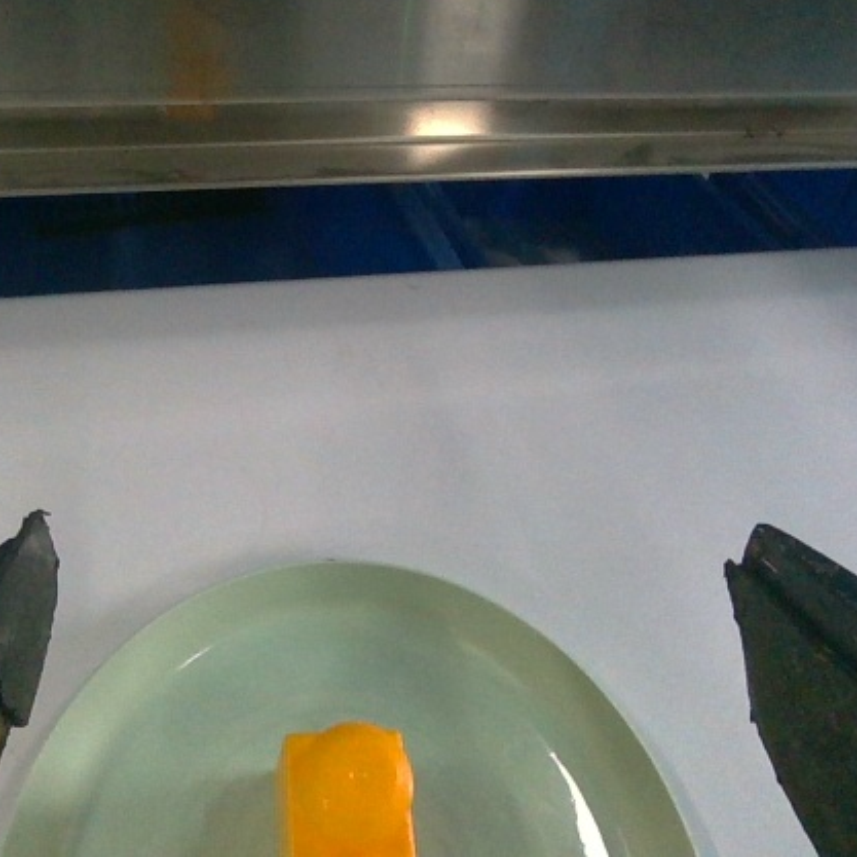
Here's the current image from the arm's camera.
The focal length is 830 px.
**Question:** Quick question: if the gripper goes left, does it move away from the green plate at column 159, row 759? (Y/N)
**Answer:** N

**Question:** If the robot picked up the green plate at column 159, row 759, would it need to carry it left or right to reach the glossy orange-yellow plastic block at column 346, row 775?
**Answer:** right

